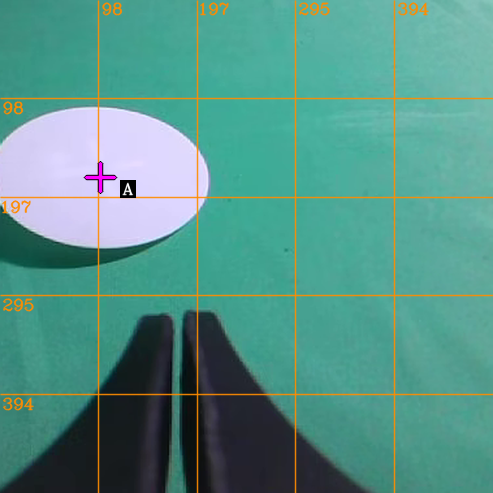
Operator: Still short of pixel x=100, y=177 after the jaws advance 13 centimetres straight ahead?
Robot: Yes
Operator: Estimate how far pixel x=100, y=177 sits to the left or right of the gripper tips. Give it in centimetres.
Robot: Something like 4.0 centimetres to the left.
